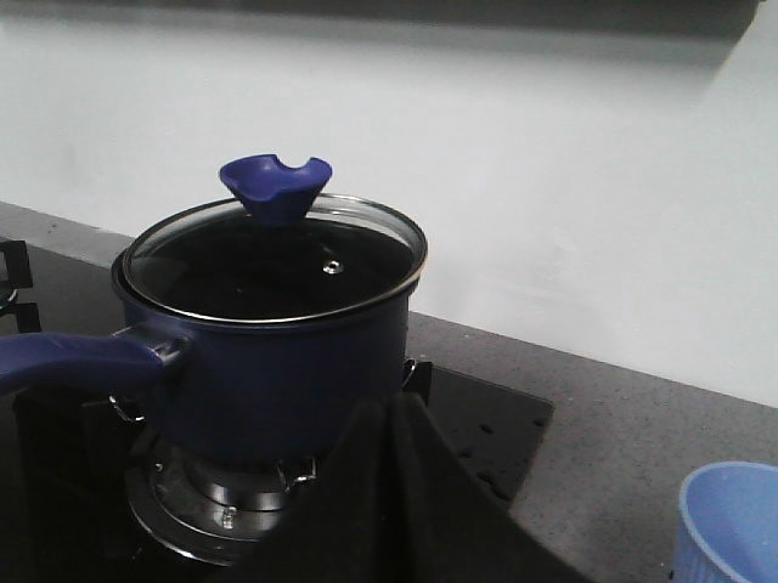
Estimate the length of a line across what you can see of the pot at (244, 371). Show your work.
Physical size: about 15.8 cm
Edge pixels: (148, 230), (319, 452)
Size in pixels = sqrt((319 - 148)^2 + (452 - 230)^2) = 280 px
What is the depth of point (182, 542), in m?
0.322
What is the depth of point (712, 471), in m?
0.264
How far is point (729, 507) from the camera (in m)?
0.262
